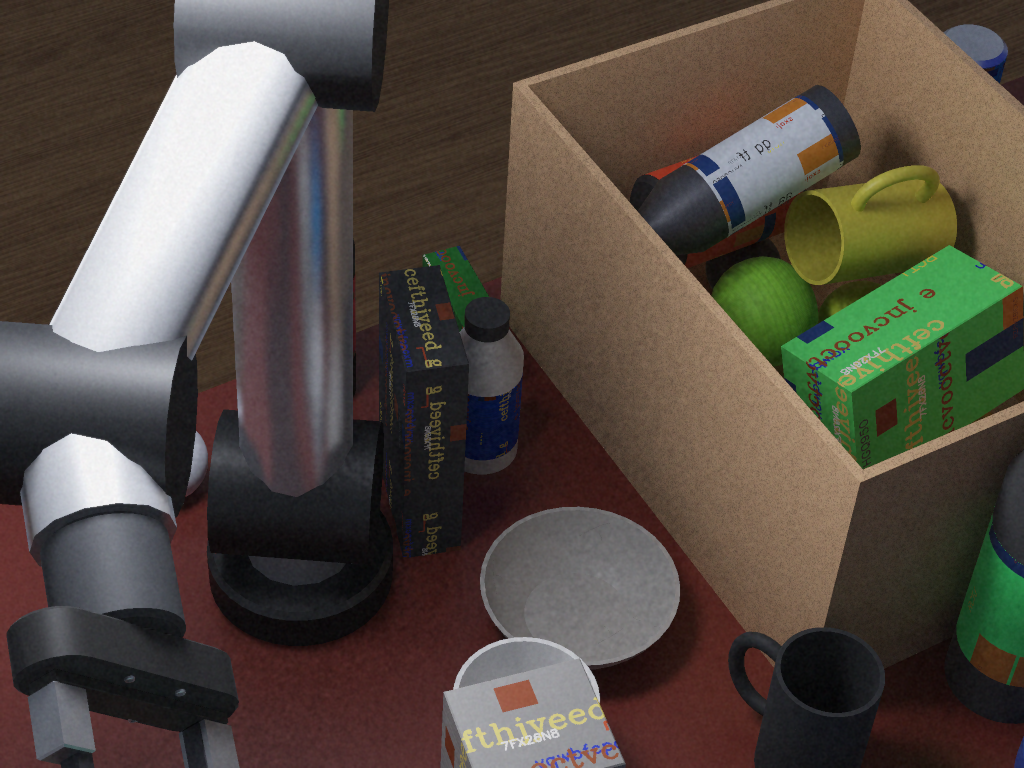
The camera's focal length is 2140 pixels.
camera range to the bottle seen at (752, 172) = 1.45 meters
the bowl seen at (581, 583) distance from lens = 1.43 meters
depth reading for the mug seen at (870, 226) = 1.48 meters
depth to pixel (446, 34) = 2.95 meters
depth at pixel (447, 339) = 1.33 meters
depth at pixel (941, 524) = 1.30 meters
depth reading for pixel (257, 748) = 1.33 meters
depth to pixel (798, 118) = 1.47 meters
